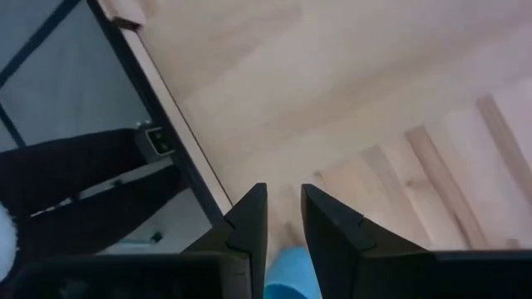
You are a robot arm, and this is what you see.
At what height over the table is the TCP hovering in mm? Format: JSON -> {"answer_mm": 130}
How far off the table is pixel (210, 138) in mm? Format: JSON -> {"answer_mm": 0}
